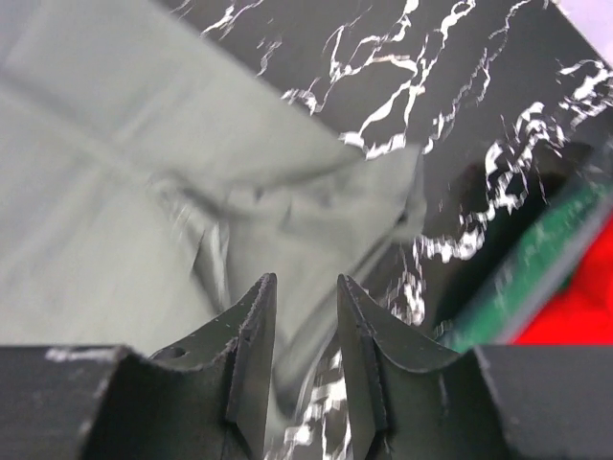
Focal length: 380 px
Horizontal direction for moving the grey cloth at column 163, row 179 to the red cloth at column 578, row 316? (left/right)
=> right
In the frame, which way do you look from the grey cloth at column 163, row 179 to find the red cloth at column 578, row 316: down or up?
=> down
